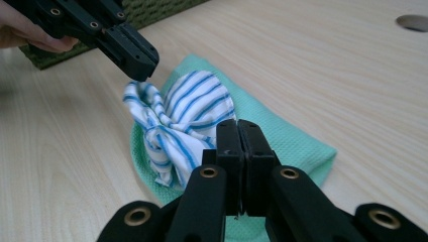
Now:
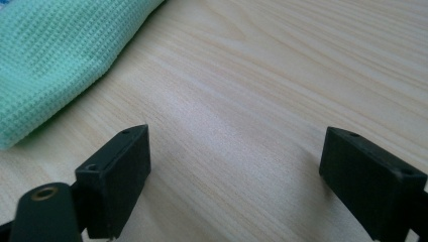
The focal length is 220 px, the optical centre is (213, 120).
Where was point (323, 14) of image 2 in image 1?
[386, 150]
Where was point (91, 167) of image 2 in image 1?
on the gripper
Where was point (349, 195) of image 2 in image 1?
on the gripper
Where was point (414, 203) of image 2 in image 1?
on the gripper
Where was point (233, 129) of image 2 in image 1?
out of view
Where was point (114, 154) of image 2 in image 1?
on the gripper
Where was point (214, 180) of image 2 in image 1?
out of view
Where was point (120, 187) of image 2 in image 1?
on the gripper
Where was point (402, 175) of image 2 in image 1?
on the gripper
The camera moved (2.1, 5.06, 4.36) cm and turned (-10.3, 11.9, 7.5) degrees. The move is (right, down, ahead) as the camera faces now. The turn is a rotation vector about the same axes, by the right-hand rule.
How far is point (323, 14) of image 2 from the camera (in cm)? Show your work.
Same point in image 1: (386, 150)
Lens distortion: small
With the camera's turn undone = (386, 150) rotated by (10.3, -11.9, -7.5) degrees = (321, 92)
Parallax in y = 92 - 14 = 78 px
Pixels from centre = 92 - 120 = -28 px
Depth = (focal length × move down - pixels from centre × move ahead) / parallax = (220 × 5.06 - (-28) × 4.36) / 78 = (1113.2 - (-122.08)) / 78 = 1235.28 / 78 = 15.8 cm
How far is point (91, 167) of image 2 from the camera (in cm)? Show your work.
Same point in image 1: it moves with the camera, so can't triangulate
Depth by eye ≈ 6.0 cm
